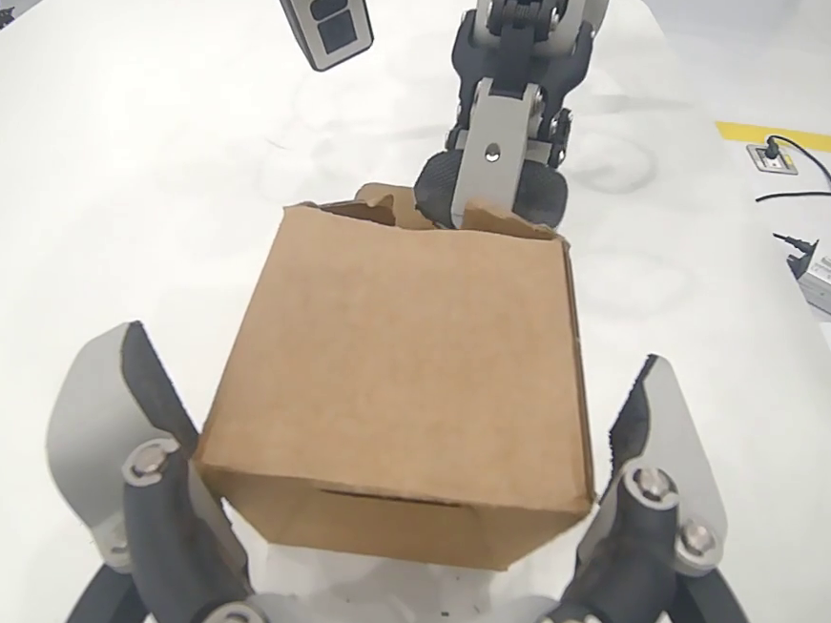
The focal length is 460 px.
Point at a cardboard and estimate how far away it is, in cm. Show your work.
Location: (398, 403)
Endpoints: (232, 351), (583, 396)
Size in pixels = √((583 - 232)² + (396 - 351)²) = 354 px
Actual size ≈ 7.9 cm
Distance = focal length × actual size / size in pixels = 460 × 7.9 / 354 = 10.3 cm
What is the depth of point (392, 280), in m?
0.117
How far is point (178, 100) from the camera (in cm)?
31.2
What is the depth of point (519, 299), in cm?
11.6
